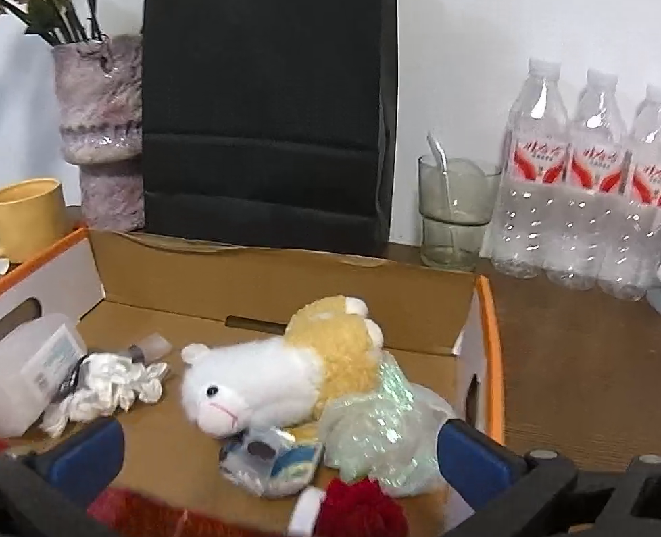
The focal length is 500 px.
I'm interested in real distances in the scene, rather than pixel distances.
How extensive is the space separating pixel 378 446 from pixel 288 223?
0.986ft

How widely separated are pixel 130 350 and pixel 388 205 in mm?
308

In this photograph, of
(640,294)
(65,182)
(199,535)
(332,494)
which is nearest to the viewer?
(199,535)

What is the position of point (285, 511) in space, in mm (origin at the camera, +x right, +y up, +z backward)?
(-22, -125, -238)

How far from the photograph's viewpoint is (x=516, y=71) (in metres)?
0.479

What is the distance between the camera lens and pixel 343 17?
40.0cm

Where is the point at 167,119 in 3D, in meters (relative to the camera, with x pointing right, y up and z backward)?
(-0.166, 0.157, -0.487)

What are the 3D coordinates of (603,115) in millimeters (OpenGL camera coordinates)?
(275, 155, -433)

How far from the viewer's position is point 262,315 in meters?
0.396

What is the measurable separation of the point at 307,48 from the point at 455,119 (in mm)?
188

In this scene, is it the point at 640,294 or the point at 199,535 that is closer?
the point at 199,535

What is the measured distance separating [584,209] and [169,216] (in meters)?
0.438

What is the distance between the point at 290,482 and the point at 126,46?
48.4 cm

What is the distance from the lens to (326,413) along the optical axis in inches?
9.66

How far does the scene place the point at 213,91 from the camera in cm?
46.4

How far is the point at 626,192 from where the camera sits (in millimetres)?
439

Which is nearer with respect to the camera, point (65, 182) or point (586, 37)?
point (586, 37)

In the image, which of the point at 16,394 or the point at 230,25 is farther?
the point at 230,25

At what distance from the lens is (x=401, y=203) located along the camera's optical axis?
0.575 meters

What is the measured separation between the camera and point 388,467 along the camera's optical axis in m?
0.227

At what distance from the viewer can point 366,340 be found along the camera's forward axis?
0.277 m

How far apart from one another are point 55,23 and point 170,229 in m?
0.289

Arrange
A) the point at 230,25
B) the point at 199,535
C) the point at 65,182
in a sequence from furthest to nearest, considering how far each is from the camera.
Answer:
1. the point at 65,182
2. the point at 230,25
3. the point at 199,535
